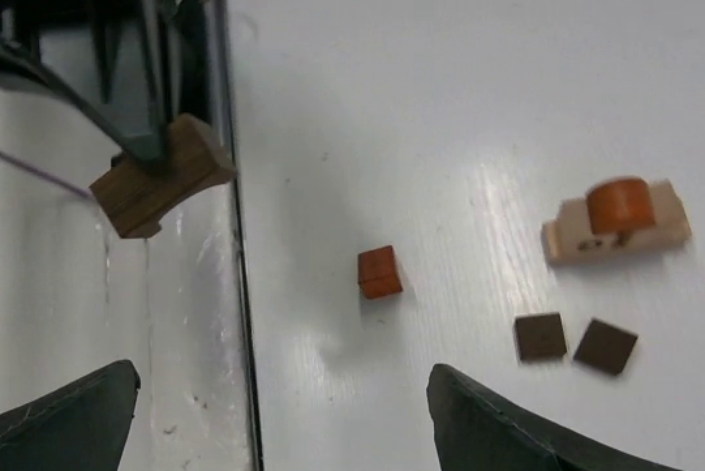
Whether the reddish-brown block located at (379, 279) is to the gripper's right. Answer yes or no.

Yes

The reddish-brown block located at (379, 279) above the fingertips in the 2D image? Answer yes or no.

Yes

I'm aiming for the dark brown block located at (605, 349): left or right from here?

right

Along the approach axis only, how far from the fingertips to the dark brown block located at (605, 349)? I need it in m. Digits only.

0.120

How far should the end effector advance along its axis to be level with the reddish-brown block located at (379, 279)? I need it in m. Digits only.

0.188

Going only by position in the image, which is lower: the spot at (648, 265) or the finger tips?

The finger tips

